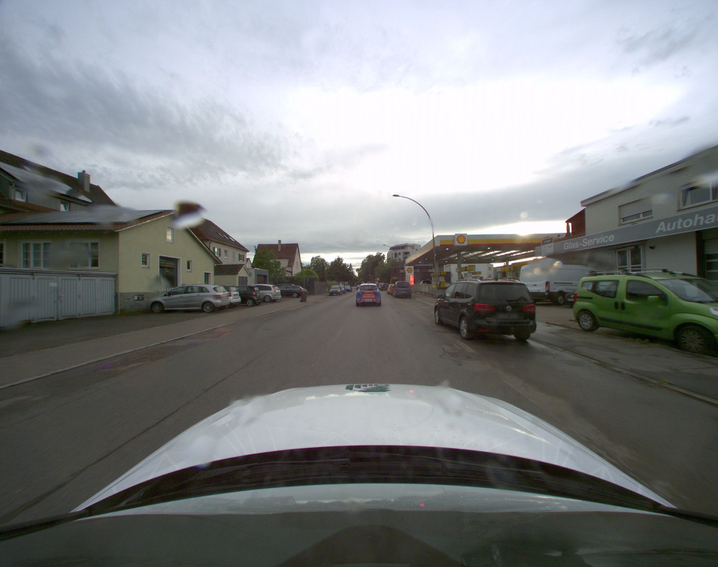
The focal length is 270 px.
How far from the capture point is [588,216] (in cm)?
2008

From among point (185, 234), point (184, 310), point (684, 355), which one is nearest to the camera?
point (684, 355)

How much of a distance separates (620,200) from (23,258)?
35.2 metres

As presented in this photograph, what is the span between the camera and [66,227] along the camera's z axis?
14564 millimetres

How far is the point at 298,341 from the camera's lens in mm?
7379

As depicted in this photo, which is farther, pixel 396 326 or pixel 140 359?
pixel 396 326

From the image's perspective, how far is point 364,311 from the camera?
49.2 ft

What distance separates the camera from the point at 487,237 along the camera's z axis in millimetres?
26785

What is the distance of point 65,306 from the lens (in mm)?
11833

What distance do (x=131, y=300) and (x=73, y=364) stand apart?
11346 millimetres

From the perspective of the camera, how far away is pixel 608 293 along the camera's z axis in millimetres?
7355

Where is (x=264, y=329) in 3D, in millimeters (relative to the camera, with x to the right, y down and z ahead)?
(-3731, 1766, 10030)

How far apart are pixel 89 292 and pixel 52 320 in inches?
73.2

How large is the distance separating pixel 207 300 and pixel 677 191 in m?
26.0

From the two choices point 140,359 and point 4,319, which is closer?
point 140,359

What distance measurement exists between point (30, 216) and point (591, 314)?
30.2 metres

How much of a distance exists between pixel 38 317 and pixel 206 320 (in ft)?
19.9

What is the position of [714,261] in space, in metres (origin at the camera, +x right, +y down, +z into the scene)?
(18.92, -1.10, 14.50)

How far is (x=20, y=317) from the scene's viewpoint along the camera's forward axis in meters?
10.3

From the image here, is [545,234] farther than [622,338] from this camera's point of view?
Yes

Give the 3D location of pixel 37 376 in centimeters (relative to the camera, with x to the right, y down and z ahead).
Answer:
(-625, 178, 514)

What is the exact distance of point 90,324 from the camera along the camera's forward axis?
443 inches

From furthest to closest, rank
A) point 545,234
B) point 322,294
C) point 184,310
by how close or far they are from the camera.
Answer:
point 322,294 → point 545,234 → point 184,310
